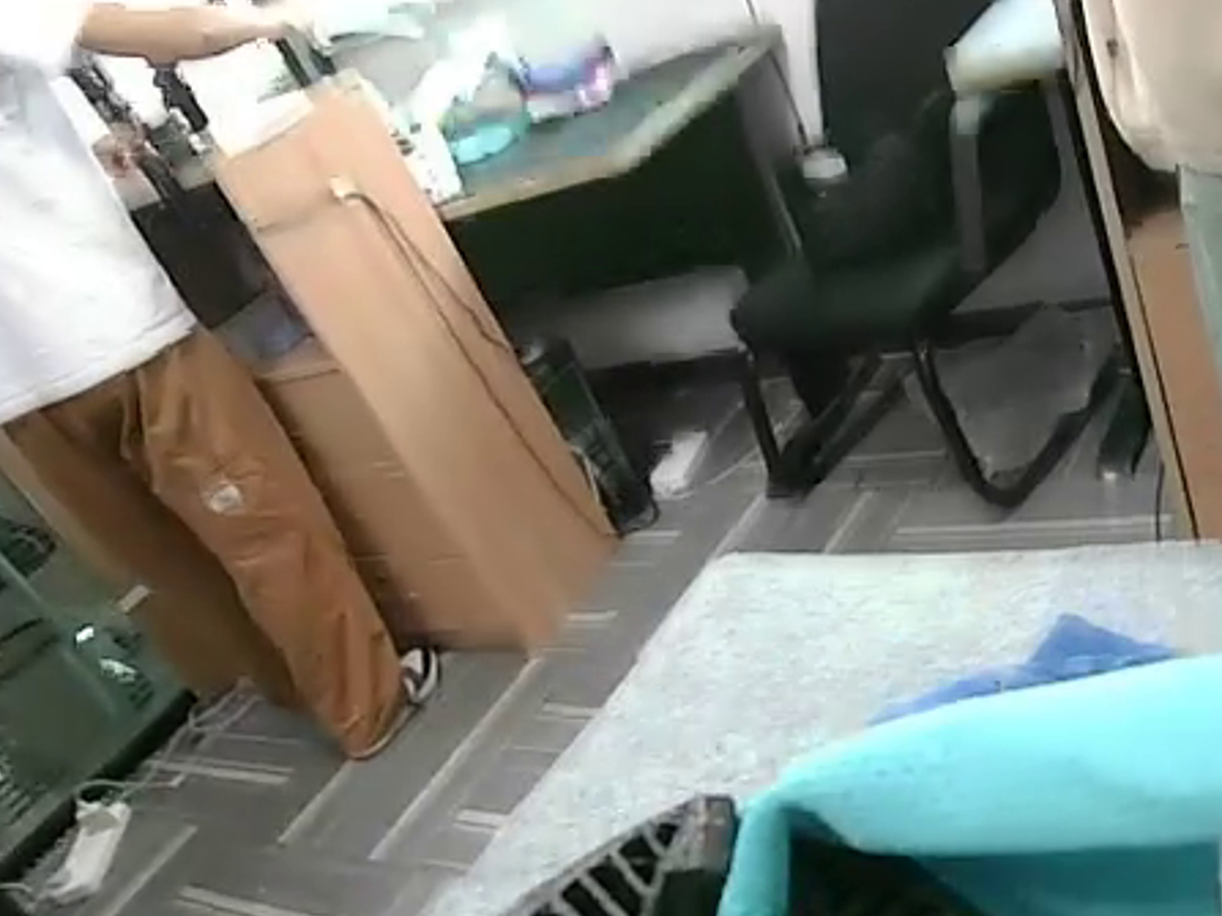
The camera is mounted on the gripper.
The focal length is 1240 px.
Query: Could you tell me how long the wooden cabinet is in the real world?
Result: 0.95 m
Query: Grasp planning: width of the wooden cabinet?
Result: 0.39 m
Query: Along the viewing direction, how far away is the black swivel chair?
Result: 1.94 m
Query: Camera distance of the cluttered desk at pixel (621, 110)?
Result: 2.22 m
